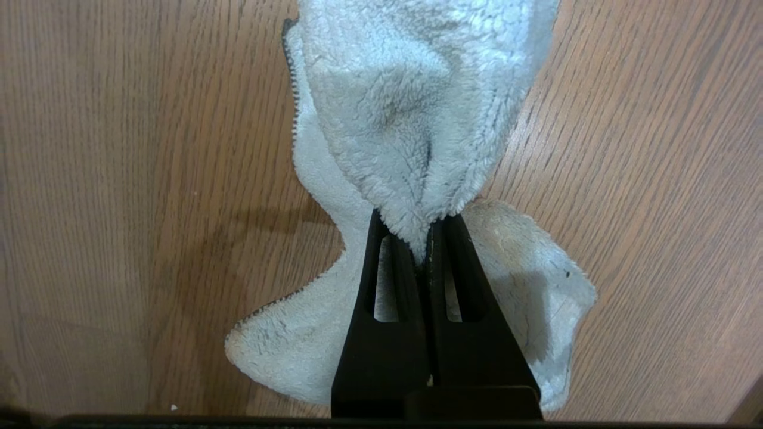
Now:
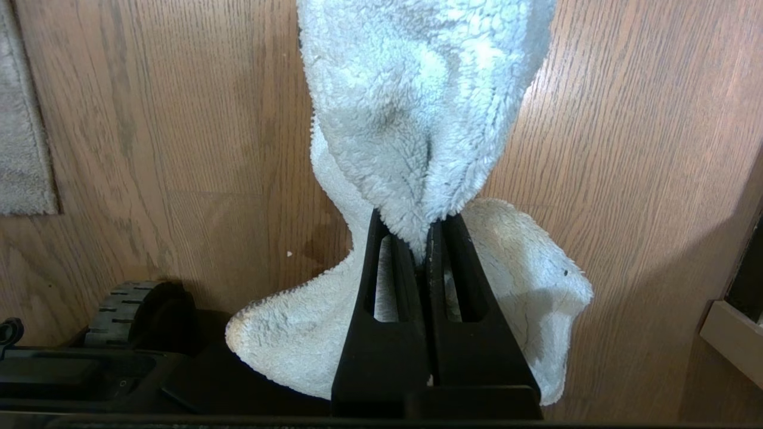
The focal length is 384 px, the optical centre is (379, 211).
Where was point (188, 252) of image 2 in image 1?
[43, 387]
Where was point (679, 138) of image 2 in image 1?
[657, 367]
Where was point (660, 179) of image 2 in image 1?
[628, 402]
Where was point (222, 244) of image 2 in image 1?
[90, 384]
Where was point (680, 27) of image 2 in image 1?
[683, 258]
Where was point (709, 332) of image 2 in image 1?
out of view
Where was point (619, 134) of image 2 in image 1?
[591, 349]
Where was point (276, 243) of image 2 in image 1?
[160, 394]
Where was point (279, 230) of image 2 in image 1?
[166, 382]
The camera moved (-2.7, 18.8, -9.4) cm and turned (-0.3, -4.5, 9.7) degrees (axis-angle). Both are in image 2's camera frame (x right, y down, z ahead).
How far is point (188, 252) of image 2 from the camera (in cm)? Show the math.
Same point in image 1: (43, 387)
Lens distortion: small
With the camera's turn undone = (43, 387) rotated by (0.3, 4.5, -9.7) degrees = (125, 423)
Disparity in y = 423 - 252 = 171 px
Pixels from centre = 423 - 211 = 212 px
Depth = (focal length * move down - pixels from centre * move ahead) / disparity = (384 * 18.8 - 212 * (-9.4)) / 171 = (7219.2 - (-1992.8)) / 171 = 9212 / 171 = 53.9 cm
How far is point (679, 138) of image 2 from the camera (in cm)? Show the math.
Same point in image 1: (657, 367)
Lens distortion: too large to triangulate
Depth ≈ 44.2 cm
